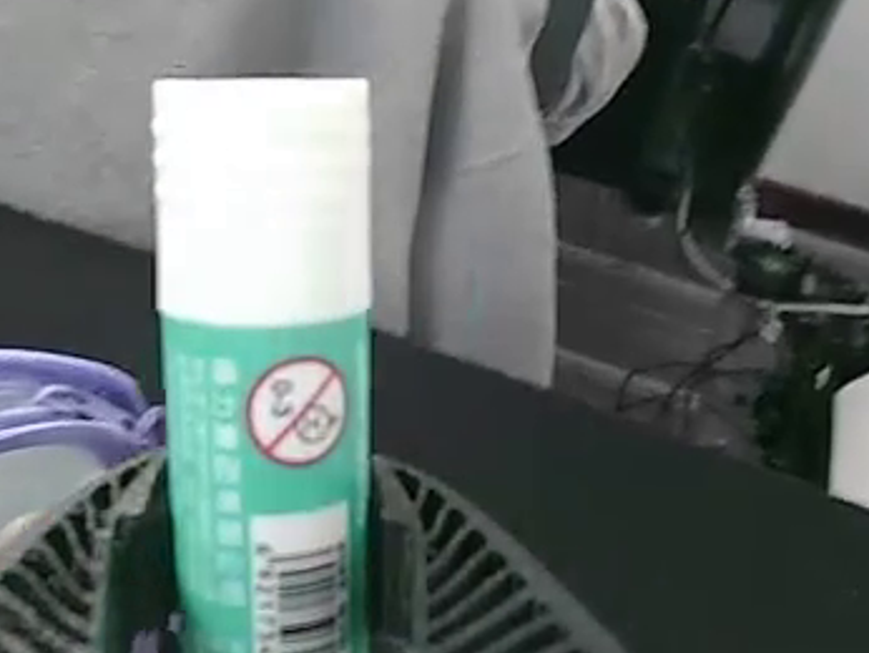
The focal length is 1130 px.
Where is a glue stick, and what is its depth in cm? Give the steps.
Location: (264, 463)
Edges: (169, 494), (370, 494)
Size in pixels = 370 - 169 = 201 px
Real size: about 2.2 cm
Distance = focal length * real size / size in pixels = 1130 * 2.2 / 201 = 12.4 cm
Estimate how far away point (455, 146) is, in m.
0.621
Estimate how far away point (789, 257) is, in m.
1.765
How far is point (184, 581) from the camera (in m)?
0.127
